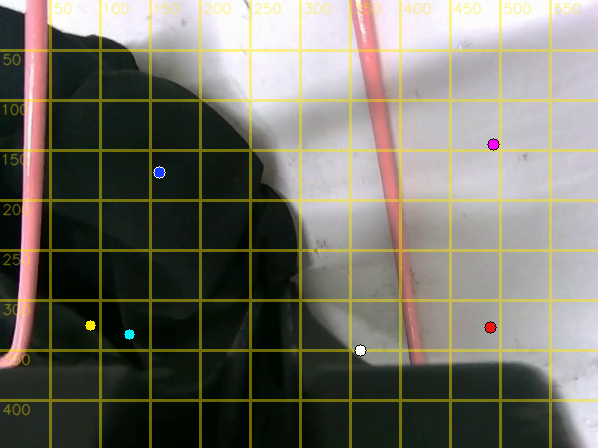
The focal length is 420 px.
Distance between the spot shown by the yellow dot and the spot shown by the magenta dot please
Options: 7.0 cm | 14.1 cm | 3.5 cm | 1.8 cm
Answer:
14.1 cm
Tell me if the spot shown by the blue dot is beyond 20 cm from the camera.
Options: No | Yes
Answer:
No
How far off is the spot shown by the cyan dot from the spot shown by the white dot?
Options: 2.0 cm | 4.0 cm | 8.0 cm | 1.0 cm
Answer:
8.0 cm
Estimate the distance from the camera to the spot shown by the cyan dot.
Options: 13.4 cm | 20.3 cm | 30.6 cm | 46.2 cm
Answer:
13.4 cm
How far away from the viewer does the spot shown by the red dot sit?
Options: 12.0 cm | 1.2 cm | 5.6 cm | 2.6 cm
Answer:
12.0 cm
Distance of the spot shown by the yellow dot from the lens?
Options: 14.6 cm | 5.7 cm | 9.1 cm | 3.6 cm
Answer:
14.6 cm
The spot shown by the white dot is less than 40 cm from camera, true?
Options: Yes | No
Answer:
Yes
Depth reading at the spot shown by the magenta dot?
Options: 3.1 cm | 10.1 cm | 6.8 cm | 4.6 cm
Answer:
10.1 cm
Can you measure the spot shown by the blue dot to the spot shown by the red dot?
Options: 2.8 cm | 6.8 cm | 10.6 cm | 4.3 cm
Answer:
10.6 cm
